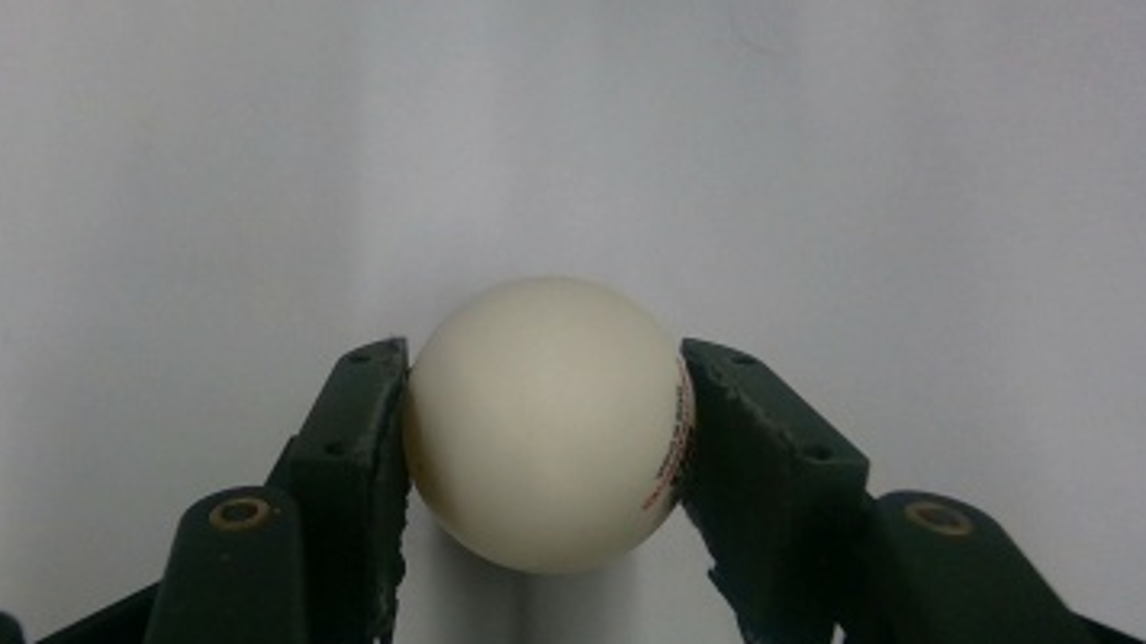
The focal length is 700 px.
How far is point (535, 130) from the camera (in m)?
0.142
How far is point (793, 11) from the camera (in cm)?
14.5
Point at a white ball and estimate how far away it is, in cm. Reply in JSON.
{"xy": [552, 407], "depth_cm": 7.2}
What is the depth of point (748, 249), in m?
0.138
